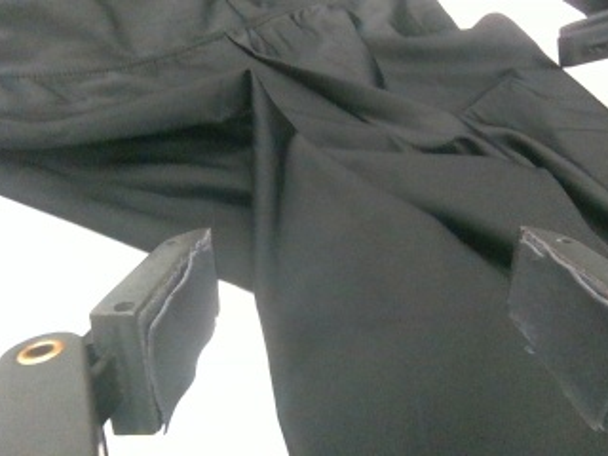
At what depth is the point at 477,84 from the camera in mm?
279

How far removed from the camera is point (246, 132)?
0.19 metres

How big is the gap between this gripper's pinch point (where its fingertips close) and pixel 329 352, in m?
0.06

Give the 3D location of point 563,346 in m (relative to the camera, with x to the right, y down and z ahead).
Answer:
(0.050, 0.023, 0.076)

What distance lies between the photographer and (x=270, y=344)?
149 millimetres

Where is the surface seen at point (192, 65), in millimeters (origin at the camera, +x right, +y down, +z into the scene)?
(-60, -88, 225)

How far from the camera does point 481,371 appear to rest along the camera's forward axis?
6.33 inches

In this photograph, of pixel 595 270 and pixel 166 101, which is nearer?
pixel 595 270

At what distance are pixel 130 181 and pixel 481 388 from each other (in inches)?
6.48

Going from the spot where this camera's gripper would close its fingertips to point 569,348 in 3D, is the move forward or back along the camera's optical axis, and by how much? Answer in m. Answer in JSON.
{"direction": "back", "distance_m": 0.038}

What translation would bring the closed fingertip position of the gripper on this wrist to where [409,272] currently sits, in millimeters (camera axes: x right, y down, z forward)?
(32, 12, 67)

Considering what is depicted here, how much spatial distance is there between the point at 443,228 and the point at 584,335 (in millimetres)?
131

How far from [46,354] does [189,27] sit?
0.23 meters

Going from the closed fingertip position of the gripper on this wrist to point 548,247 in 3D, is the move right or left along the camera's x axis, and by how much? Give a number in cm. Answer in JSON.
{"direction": "right", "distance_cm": 3.5}

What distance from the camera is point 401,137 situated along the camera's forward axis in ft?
0.76

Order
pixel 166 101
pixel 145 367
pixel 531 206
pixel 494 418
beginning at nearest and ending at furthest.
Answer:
pixel 145 367, pixel 494 418, pixel 166 101, pixel 531 206

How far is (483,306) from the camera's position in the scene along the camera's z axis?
178 mm

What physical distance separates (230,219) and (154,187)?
0.04 m

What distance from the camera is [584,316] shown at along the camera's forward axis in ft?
0.23

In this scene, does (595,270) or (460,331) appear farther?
(460,331)

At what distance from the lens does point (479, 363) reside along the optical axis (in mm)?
163

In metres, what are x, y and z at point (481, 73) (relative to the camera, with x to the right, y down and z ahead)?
(0.127, -0.111, 0.289)

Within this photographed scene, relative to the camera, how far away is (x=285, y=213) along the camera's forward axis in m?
0.18

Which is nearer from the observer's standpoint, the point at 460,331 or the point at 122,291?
the point at 122,291

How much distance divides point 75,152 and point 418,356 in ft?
0.54

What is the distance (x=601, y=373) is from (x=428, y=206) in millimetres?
143

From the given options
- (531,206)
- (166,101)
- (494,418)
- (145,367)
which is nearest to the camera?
(145,367)
